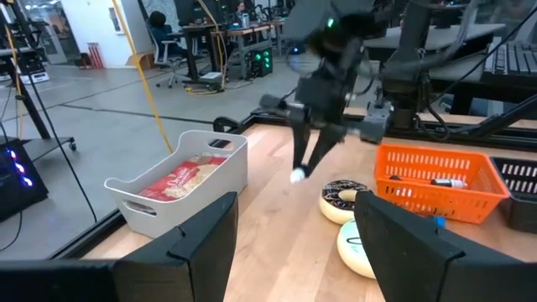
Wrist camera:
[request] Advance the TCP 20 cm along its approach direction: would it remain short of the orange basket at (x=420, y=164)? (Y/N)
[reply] Y.
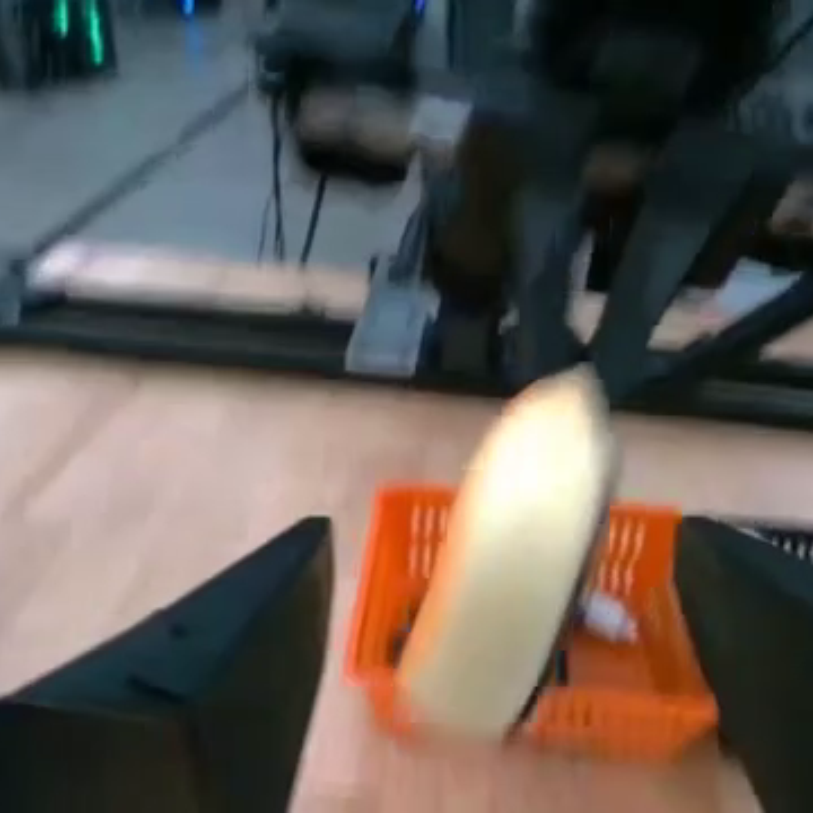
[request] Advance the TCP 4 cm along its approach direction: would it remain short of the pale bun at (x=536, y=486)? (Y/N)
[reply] N.
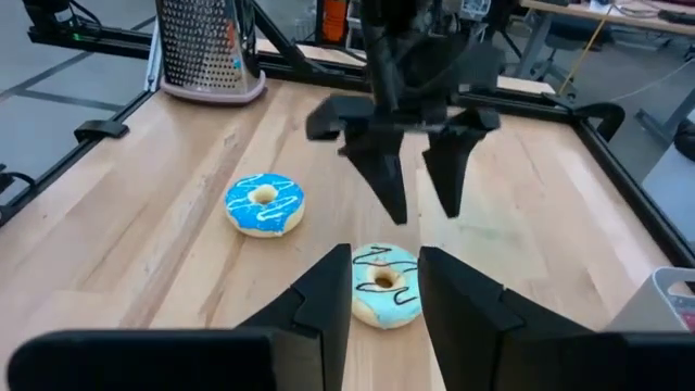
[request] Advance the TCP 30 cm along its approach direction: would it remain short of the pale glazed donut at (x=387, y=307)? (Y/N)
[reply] N.
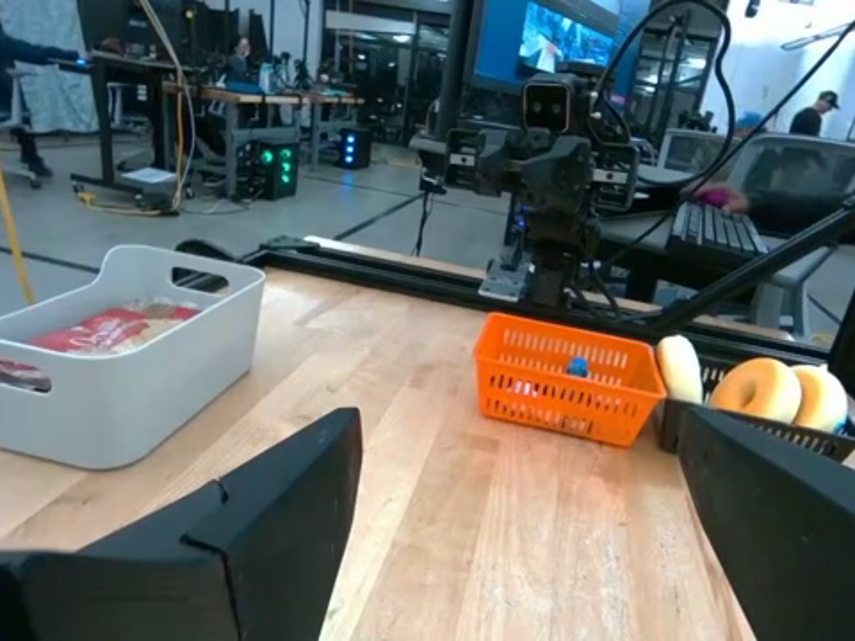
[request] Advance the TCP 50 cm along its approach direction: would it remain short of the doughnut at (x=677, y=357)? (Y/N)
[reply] N.
